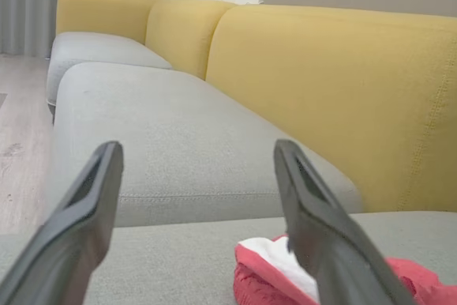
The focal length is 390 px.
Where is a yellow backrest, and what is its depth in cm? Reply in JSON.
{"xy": [401, 92], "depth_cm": 73.4}
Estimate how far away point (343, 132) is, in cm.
86.1
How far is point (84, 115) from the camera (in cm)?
85.8
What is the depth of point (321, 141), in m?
0.922
